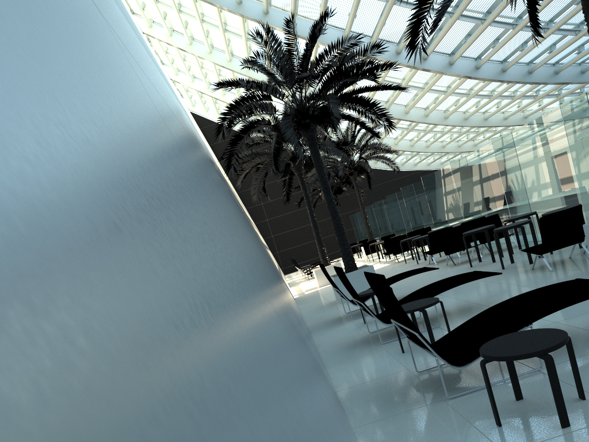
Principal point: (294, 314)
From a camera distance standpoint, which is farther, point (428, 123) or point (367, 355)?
point (428, 123)

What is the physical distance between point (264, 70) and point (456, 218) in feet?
28.7

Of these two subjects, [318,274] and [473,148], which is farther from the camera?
[473,148]

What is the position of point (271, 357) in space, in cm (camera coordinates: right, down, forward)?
(-7, 14, 162)

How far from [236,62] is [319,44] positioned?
22.7 ft

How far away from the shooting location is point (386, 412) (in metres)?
4.30

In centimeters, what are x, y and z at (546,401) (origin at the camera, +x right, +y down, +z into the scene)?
(179, 62, 356)

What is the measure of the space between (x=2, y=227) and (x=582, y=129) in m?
10.6

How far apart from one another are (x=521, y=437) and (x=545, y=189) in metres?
9.54

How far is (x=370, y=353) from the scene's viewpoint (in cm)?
648

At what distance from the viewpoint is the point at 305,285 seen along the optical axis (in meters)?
21.0

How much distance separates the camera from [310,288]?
19.1 m

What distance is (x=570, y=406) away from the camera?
3.38 m

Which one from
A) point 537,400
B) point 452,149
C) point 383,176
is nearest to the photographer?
point 537,400

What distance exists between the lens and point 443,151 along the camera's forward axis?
29955mm

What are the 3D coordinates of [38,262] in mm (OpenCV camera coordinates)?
(-215, -44, 420)

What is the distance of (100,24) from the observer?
2.43 meters

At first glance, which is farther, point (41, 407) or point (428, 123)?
point (428, 123)

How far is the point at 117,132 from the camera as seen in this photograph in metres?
1.17

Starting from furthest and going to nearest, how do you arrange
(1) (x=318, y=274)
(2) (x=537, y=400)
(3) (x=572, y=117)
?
1. (1) (x=318, y=274)
2. (3) (x=572, y=117)
3. (2) (x=537, y=400)

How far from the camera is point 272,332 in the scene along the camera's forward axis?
211 centimetres

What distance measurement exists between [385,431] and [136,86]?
2.91 metres

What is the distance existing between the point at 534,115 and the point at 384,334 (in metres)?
21.9
